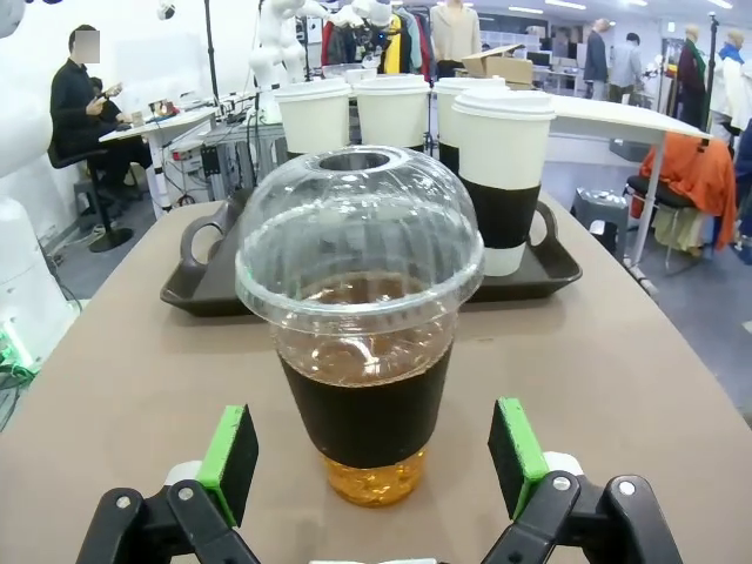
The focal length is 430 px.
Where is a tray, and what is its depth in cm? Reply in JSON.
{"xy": [186, 290], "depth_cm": 38.6}
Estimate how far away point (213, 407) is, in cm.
27.9
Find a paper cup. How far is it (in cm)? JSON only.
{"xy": [393, 102], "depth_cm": 43.3}
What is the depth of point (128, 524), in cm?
7.5
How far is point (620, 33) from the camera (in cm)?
451.4
